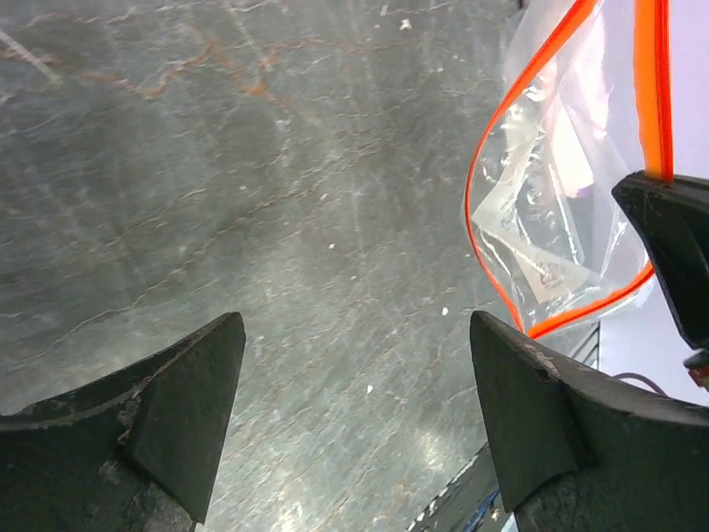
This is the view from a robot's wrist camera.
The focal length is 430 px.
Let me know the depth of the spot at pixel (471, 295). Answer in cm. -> 37.0cm.
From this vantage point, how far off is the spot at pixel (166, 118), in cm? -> 16.4cm.
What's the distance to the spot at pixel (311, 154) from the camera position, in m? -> 0.222m.
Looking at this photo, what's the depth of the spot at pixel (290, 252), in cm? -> 21.6cm.
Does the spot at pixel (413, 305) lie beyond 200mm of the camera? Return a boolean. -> True
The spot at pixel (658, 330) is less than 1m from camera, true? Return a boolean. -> True
